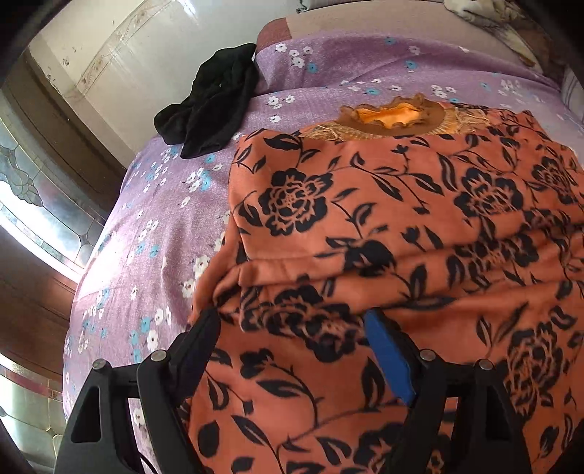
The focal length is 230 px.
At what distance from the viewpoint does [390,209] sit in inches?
5.91

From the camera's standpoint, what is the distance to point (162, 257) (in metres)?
0.26

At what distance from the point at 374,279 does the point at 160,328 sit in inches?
8.32

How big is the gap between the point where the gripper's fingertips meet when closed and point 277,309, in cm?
2.2

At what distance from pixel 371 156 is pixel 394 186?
0.05m

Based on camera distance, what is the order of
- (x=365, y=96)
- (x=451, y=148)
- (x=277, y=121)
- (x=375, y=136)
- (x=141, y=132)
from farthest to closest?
(x=141, y=132) > (x=277, y=121) > (x=365, y=96) > (x=375, y=136) > (x=451, y=148)

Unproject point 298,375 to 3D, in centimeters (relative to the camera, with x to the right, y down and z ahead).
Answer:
(0.4, 7.8, 12.5)

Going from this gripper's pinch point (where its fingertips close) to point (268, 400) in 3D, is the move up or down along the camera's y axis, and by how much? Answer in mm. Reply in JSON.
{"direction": "down", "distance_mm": 60}

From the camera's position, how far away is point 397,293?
124mm

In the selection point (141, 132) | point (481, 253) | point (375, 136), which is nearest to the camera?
point (481, 253)

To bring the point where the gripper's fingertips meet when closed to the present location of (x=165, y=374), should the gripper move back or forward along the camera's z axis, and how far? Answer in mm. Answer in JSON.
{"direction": "back", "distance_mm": 69}

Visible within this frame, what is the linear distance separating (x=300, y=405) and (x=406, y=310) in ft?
0.27

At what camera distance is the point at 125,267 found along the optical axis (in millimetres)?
297

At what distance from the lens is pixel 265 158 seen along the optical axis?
216mm

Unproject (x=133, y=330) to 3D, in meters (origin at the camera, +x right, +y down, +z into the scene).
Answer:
(-0.193, 0.098, 0.211)

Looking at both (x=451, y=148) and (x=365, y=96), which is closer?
(x=451, y=148)

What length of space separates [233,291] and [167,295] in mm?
94

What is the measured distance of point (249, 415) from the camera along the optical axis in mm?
120

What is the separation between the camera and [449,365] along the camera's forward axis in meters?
0.06

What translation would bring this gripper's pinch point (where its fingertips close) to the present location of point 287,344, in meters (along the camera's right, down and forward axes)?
(-0.002, 0.030, 0.013)

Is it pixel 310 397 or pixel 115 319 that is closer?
pixel 310 397

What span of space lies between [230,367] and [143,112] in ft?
3.46

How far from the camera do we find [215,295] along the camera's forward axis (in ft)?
0.55

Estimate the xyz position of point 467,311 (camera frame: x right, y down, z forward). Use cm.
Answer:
(10.6, 3.7, 10.1)

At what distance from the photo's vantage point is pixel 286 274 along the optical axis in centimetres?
15.8

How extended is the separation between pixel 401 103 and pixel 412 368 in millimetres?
318

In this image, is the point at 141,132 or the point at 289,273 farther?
the point at 141,132
